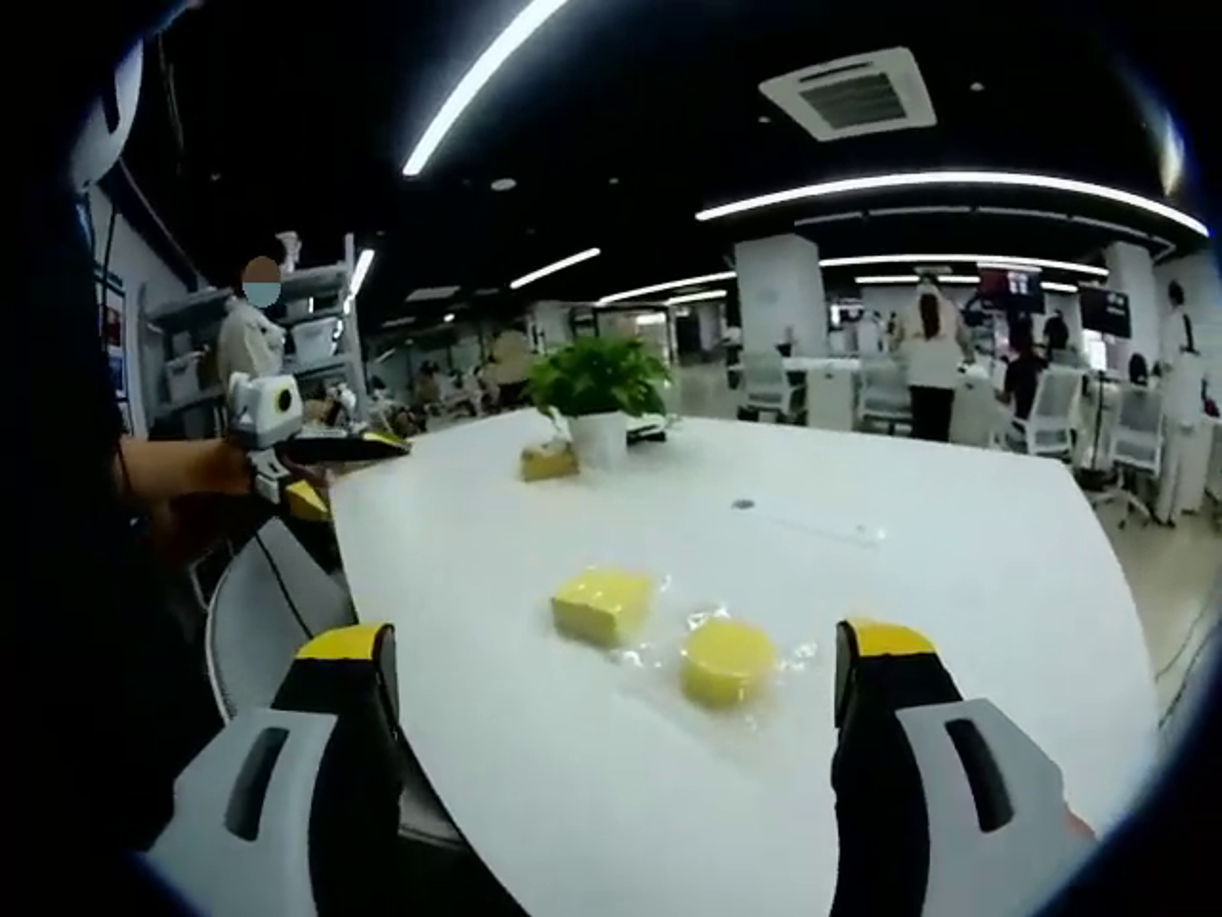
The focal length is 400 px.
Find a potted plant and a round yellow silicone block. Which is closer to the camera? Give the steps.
Potted plant: at (600, 383), depth ≈ 91.4 cm
Round yellow silicone block: at (728, 654), depth ≈ 29.3 cm
Comparison: 29.3 < 91.4
Closer: round yellow silicone block
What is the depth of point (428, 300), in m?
5.46
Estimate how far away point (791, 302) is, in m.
5.06
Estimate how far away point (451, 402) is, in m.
5.27
